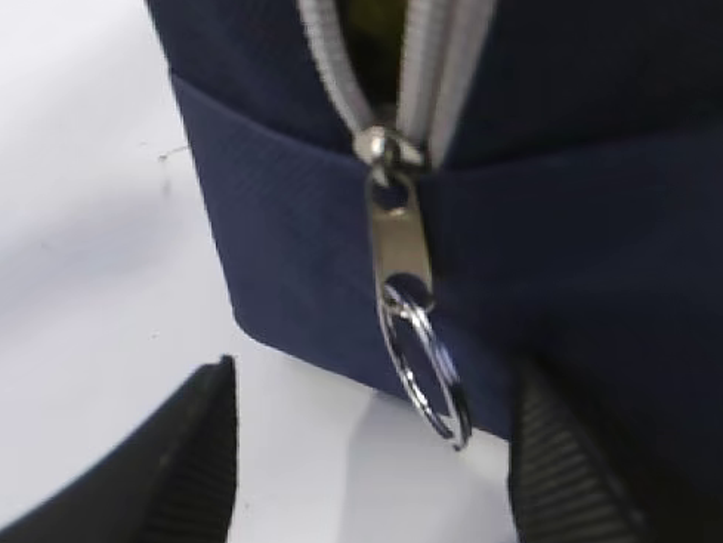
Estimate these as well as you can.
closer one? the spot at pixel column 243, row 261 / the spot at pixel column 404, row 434 The spot at pixel column 243, row 261
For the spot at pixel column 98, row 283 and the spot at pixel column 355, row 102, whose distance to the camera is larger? The spot at pixel column 98, row 283
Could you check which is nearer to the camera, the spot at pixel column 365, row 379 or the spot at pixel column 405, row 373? The spot at pixel column 405, row 373
